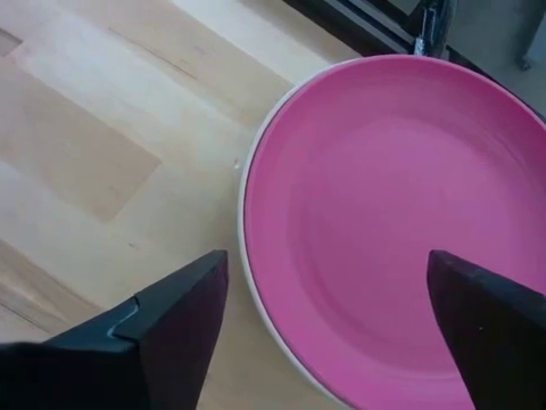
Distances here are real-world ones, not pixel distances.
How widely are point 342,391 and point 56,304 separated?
13.2cm

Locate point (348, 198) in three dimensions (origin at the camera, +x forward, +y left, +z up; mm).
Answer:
(201, -42, 4)

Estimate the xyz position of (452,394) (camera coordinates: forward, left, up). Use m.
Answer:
(0.168, -0.086, -0.091)

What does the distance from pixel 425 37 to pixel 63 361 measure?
0.836 feet

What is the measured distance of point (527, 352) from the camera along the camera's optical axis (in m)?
0.062

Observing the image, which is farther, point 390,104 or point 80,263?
point 390,104

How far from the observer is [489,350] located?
0.073 m

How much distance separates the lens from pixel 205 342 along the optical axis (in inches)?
3.45

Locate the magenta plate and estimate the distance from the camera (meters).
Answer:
(427,216), 0.207 meters

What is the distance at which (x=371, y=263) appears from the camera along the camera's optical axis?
0.193m

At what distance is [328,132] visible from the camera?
202mm

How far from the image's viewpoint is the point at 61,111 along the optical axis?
19.7 cm

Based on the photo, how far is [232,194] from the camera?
0.658 ft

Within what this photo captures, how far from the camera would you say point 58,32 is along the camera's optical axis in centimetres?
20.9

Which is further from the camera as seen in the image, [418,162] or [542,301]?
[418,162]

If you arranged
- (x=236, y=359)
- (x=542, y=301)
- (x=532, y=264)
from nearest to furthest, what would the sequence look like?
(x=542, y=301) → (x=236, y=359) → (x=532, y=264)

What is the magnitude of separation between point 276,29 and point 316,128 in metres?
0.084
